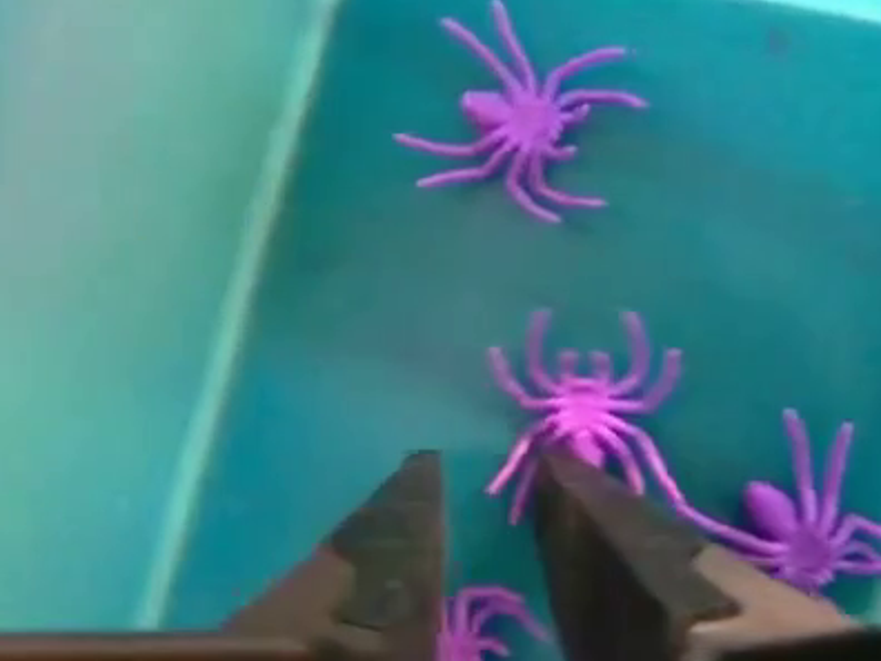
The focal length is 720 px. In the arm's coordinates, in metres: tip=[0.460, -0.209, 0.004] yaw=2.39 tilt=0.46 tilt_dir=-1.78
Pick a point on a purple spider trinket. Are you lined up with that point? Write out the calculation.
Purple spider trinket: pixel (806, 548)
Spot straight below the gripper: (504, 476)
Gap right in the image ≈ 0.043 m
Gap up in the image ≈ -0.009 m
Image right, in the arm's axes = (cos(yaw), sin(yaw)) = (cos(2.39), sin(2.39)) = (-0.731, 0.683)
Image up, in the arm's axes = (-sin(yaw), cos(yaw)) = (-0.683, -0.731)
Move = gap right × image right + gap up × image up = 0.043 × (-0.731, 0.683) + (-0.009) × (-0.683, -0.731) = (-0.025, 0.036) m
Target = tip + move = (0.460, -0.209) + (-0.025, 0.036) = (0.435, -0.173) m
Length of the move = √((-0.025)² + 0.036²) = 0.044 m
Lined up (within 0.02 m)? 0.044 ≥ 0.02, so no
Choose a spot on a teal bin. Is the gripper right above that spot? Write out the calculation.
Teal bin: pixel (147, 312)
Spot straight below the gripper: (504, 476)
Gap right in the image ≈ -0.054 m
Gap up in the image ≈ 0.025 m
Image right, in the arm's axes = (cos(yaw), sin(yaw)) = (cos(2.39), sin(2.39)) = (-0.731, 0.683)
Image up, in the arm's axes = (-sin(yaw), cos(yaw)) = (-0.683, -0.731)
Move = gap right × image right + gap up × image up = -0.054 × (-0.731, 0.683) + 0.025 × (-0.683, -0.731) = (0.022, -0.055) m
Target = tip + move = (0.460, -0.209) + (0.022, -0.055) = (0.482, -0.264) m
Length of the move = √(0.022² + (-0.055)²) = 0.059 m
Lined up (within 0.02 m)? 0.059 ≥ 0.02, so no
